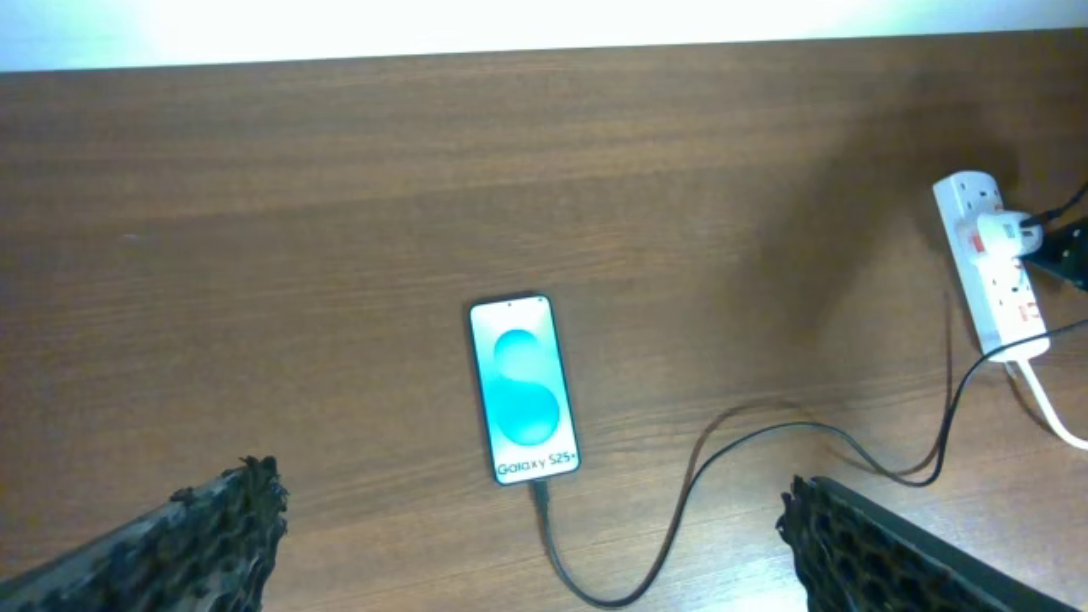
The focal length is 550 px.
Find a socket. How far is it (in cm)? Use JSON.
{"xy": [1003, 305], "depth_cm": 57.3}
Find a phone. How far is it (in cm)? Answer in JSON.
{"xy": [512, 323], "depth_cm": 49.7}
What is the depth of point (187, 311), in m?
0.462
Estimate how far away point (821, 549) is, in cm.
8.7
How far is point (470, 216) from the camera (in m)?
0.523
